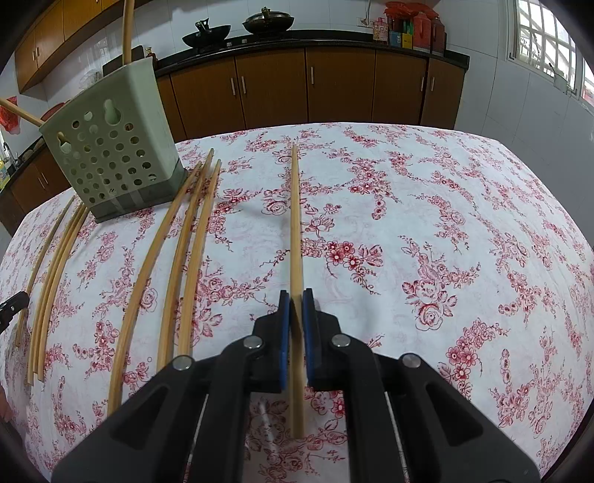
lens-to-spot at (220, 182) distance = 8 inches
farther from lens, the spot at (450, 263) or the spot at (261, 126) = the spot at (261, 126)
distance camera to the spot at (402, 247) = 6 inches
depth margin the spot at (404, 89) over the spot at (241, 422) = 41 inches
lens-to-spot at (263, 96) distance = 42 inches
